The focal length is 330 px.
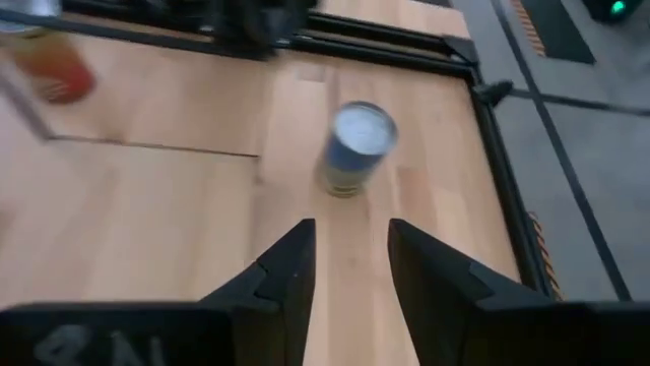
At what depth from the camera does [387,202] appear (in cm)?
41.2

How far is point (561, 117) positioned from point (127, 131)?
2.415 meters

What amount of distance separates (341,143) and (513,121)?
6.483 ft

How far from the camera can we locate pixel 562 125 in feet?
6.595

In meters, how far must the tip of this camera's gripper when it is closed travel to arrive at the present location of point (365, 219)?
0.290

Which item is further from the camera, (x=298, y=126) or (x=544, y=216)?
(x=544, y=216)

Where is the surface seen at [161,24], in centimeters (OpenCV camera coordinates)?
(-23.3, -22.7, 47.1)

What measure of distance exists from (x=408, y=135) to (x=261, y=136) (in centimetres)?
20.7

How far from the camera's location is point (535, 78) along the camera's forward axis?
7.218 ft

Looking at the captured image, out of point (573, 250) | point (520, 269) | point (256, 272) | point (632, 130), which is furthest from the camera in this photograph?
point (632, 130)

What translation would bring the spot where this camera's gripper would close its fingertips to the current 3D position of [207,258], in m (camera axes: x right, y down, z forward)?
(-0.114, 0.049, 0.185)

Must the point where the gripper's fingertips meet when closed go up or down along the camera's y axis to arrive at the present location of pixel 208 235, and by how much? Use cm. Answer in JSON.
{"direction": "down", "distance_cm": 3.0}

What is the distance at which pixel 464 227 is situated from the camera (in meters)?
0.418

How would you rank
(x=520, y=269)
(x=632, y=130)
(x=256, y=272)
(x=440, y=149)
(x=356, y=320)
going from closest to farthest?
1. (x=256, y=272)
2. (x=356, y=320)
3. (x=520, y=269)
4. (x=440, y=149)
5. (x=632, y=130)

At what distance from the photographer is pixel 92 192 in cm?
30.0

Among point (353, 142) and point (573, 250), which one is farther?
point (573, 250)

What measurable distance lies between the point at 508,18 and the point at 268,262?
309.2 centimetres

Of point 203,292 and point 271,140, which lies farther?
point 271,140

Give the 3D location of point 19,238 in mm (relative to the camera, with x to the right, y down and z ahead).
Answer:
(-252, 46, 271)

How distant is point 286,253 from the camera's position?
0.258 ft

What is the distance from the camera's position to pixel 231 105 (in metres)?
0.433

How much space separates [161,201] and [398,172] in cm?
28.4

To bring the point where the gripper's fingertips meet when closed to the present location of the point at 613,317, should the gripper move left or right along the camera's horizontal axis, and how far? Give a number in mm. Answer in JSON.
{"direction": "right", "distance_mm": 20}

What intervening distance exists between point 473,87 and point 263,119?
344mm

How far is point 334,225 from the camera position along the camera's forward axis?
1.259 feet

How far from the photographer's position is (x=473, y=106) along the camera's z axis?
52.8 centimetres

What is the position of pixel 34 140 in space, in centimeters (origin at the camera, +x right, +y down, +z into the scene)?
(-31.7, -4.6, 35.8)
